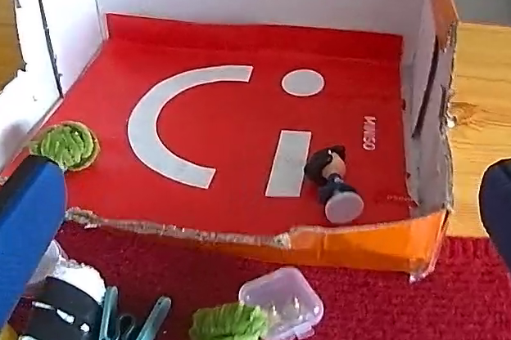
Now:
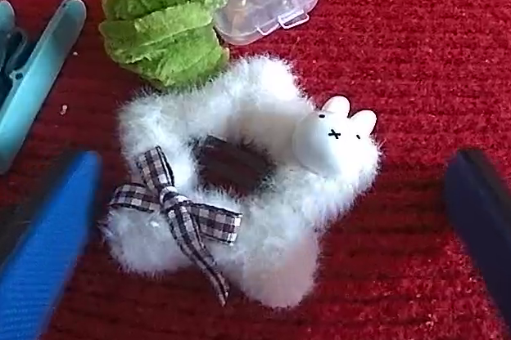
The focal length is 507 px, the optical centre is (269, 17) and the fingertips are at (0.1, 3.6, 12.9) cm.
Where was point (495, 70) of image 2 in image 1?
out of view
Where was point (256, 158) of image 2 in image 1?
out of view
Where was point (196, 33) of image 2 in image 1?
out of view
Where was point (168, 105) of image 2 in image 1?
out of view
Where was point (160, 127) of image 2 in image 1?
out of view
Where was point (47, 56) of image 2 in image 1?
[149, 336]
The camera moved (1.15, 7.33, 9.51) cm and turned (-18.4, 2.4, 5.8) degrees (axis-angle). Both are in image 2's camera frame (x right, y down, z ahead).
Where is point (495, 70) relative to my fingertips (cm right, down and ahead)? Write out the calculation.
Match in image 1: out of view, so can't triangulate
Estimated depth ≈ 13.5 cm
Right of the camera ≈ 6.5 cm
Down from the camera ≈ 1.5 cm
From the fingertips = (right, down, depth) - fingertips = (6.5, 1.5, 13.5) - (0.1, 3.6, 12.9) = (6.4, -2.1, 0.6) cm
If I closed now, would that point be between the fingertips? no
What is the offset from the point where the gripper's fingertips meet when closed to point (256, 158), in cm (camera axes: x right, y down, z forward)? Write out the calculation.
Match in image 1: out of view, so can't triangulate
Estimated depth ≈ 11.1 cm
Right of the camera = (x - centre x) * depth / focal length = (256 - 269) * 11.1 / 507 = -0.3 cm
Down from the camera = (y - centre y) * depth / focal length = (158 - 17) * 11.1 / 507 = 3.1 cm
From the fingertips = (right, down, depth) - fingertips = (-0.3, 3.1, 11.1) - (0.1, 3.6, 12.9) = (-0.4, -0.5, -1.8) cm
If I closed now, would that point be between the fingertips? yes
